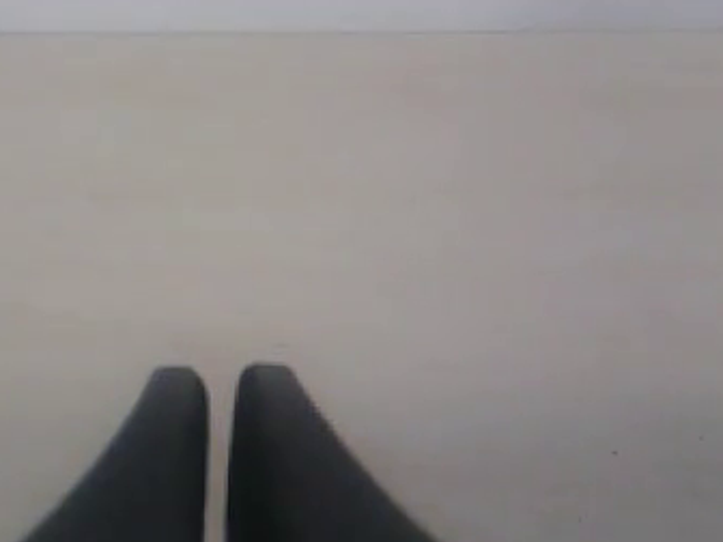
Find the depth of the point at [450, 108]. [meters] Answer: About 0.625m from the camera.
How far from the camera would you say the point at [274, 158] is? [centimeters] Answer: Roughly 56.6cm from the viewpoint.
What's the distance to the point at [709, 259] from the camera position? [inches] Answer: Maybe 19.8in.
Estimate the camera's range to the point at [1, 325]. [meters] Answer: Somewhere near 0.439m.
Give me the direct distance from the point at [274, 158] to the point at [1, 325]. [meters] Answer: Roughly 0.186m in a straight line.
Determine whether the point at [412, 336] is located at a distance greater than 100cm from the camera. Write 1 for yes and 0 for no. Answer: 0
